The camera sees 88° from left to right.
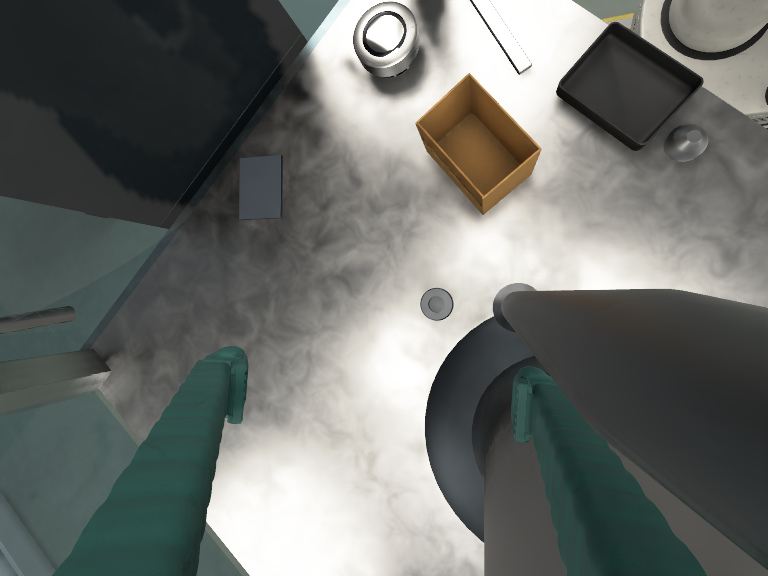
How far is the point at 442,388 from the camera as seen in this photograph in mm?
668

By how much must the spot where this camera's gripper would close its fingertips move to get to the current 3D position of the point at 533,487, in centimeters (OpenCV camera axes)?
(11.6, 7.7, 0.6)

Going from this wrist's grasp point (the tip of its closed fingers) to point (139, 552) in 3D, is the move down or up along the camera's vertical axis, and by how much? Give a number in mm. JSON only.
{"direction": "up", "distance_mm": 22}

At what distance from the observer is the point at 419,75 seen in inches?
27.25

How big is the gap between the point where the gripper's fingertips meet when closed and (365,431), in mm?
456

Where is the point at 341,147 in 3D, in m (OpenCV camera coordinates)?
(-0.078, -0.258, 0.726)

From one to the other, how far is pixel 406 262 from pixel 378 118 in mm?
264

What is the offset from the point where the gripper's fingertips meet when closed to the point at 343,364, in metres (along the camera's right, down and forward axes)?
(-0.071, 0.065, 0.428)

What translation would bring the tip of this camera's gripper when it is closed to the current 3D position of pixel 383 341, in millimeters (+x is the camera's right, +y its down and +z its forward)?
(2, 21, 410)

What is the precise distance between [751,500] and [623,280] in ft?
2.240

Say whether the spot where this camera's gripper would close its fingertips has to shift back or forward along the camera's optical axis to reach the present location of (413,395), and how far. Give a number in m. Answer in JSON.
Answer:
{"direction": "forward", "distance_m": 0.396}

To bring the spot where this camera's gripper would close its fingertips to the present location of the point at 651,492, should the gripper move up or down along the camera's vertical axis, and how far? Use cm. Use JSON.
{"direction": "down", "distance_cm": 4.5}

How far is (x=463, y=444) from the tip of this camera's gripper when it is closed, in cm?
42.0

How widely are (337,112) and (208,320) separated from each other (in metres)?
0.474

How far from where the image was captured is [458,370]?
0.657m

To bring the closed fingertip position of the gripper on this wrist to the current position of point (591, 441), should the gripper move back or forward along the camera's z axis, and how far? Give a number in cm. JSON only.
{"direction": "back", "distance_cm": 13.3}

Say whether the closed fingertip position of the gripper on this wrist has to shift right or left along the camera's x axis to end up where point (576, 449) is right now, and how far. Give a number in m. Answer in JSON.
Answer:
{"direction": "right", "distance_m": 0.075}

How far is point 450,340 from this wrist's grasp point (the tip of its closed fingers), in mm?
398

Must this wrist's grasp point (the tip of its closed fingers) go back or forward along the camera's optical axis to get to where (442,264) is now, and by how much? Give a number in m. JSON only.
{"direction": "forward", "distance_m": 0.385}

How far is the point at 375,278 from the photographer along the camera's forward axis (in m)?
0.708
